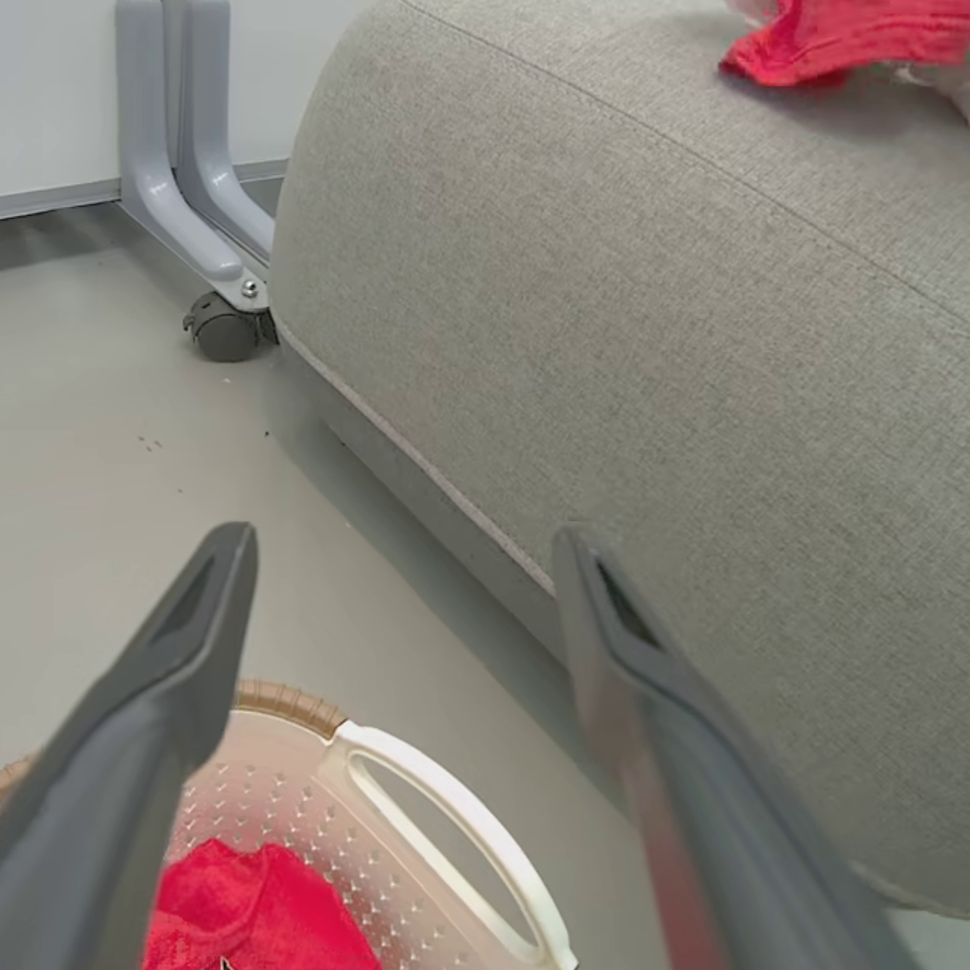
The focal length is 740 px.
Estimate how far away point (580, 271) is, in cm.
33.3
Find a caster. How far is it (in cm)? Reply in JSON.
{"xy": [224, 331], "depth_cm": 64.1}
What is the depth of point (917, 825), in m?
0.304
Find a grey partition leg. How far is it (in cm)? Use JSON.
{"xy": [210, 188], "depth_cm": 70.3}
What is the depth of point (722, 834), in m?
0.065
